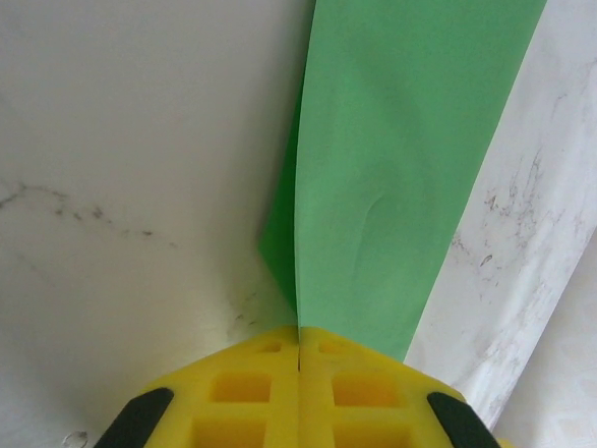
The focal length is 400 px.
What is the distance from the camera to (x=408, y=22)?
9.3cm

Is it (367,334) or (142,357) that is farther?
(367,334)

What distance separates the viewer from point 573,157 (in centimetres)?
27.0

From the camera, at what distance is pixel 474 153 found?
148 mm

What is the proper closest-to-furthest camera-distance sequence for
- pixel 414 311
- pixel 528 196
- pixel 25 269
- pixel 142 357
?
pixel 25 269 < pixel 142 357 < pixel 414 311 < pixel 528 196

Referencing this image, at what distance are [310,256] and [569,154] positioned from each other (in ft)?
0.801

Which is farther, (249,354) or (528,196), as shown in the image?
(528,196)

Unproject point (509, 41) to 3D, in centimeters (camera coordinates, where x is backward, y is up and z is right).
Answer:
(-13.3, 6.1, 7.1)

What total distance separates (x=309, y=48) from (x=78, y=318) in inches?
2.46

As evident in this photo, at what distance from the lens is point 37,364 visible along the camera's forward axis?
6.1 cm

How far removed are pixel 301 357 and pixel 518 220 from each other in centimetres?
20.3

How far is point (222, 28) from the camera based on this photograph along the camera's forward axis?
6.2 centimetres

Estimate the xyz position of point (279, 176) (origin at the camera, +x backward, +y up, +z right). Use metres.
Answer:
(-0.083, 0.010, -0.004)

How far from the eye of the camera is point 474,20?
0.371 ft

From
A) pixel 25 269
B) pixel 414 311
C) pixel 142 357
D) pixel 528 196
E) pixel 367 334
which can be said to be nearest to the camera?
pixel 25 269

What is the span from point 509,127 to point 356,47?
11.1 centimetres

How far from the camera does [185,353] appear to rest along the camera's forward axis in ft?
0.273

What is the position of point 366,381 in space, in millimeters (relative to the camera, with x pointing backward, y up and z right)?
(-71, -28, 12)

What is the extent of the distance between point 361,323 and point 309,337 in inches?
2.04

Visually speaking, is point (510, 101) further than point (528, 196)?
No

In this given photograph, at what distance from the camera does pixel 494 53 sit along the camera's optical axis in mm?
129

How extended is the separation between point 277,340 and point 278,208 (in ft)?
0.091

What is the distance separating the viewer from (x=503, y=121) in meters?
0.158
